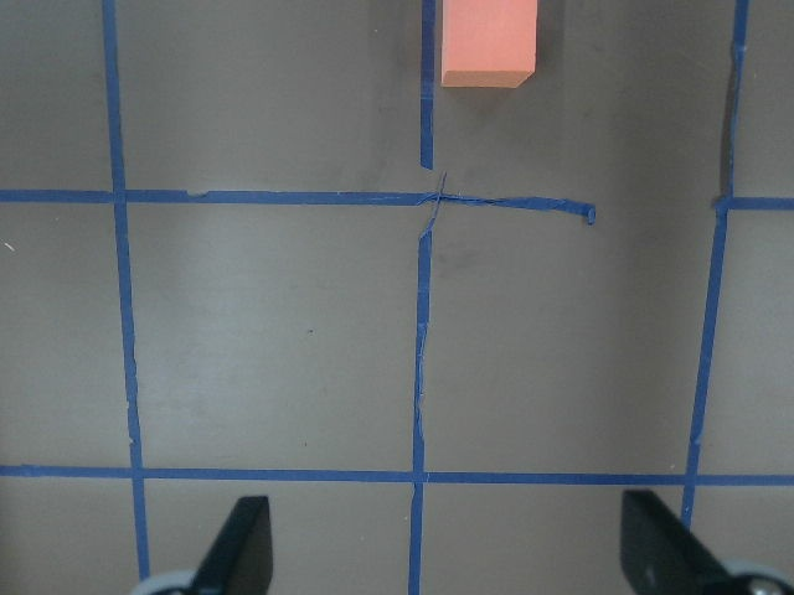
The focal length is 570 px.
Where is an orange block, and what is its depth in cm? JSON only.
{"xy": [489, 36], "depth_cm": 37.7}
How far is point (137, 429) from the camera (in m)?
0.499
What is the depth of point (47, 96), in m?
0.445
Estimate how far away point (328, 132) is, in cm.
45.1
